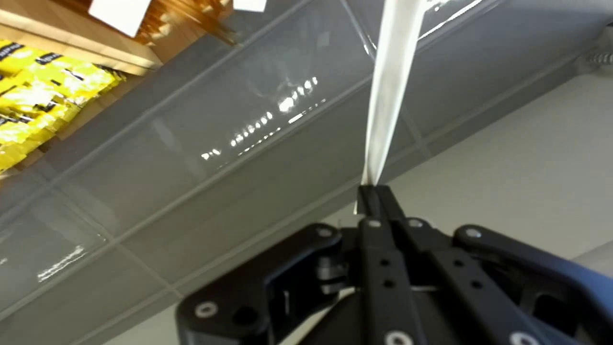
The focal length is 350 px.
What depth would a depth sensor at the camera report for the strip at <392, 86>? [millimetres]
142

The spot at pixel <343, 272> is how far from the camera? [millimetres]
125

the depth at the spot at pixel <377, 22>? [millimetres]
364

